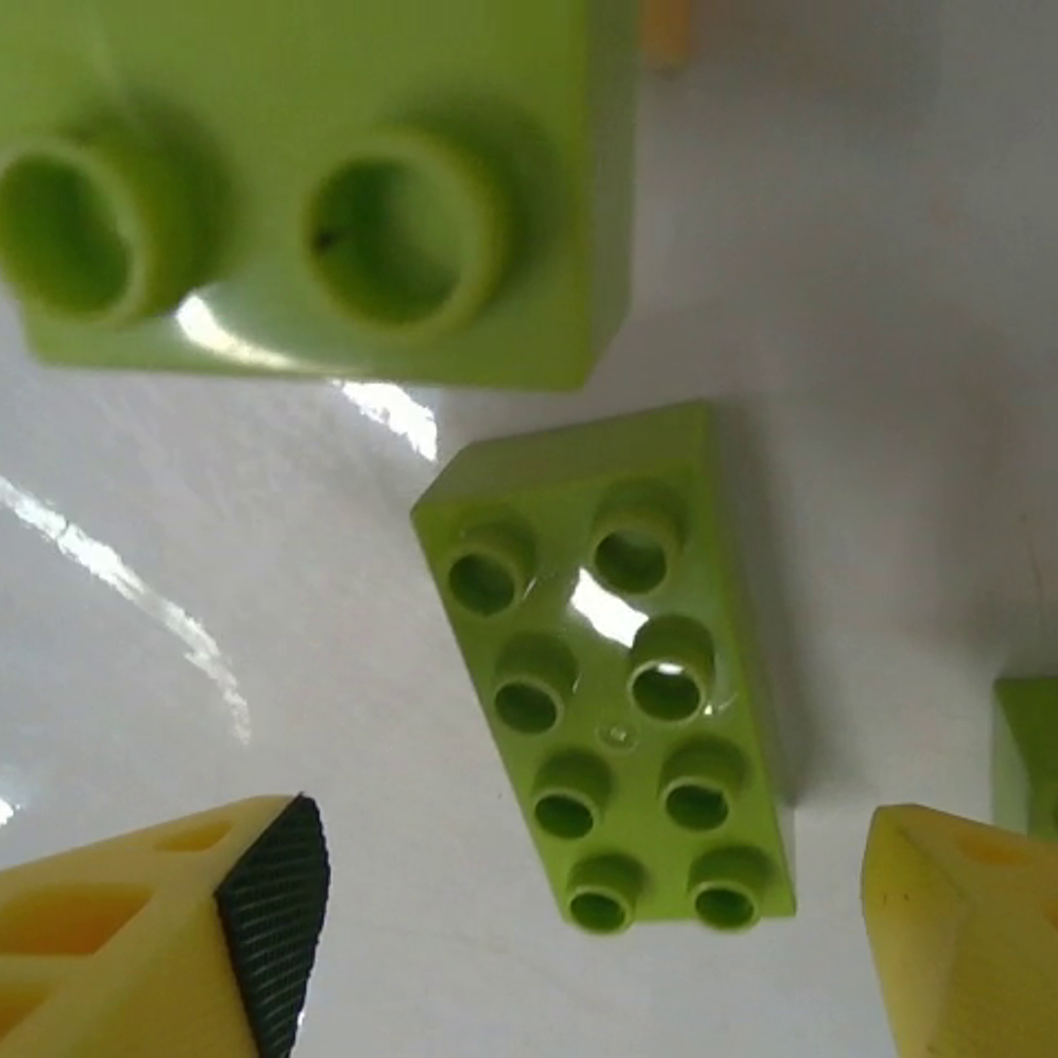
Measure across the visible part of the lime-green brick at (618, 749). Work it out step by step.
Actual span ≈ 6.6 cm
Endpoints: (554, 430), (654, 923)
Apparent span = √((654 - 554)² + (923 - 430)²) = 503 px
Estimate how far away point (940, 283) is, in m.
0.091
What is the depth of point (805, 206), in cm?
9.0
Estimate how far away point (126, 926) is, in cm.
6.5
